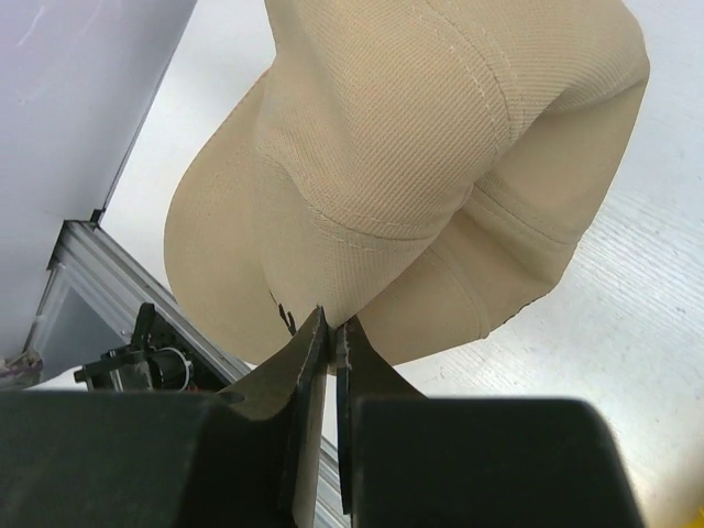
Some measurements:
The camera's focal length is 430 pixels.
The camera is 465 mm above the work surface.
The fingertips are 331 mm off the work surface.
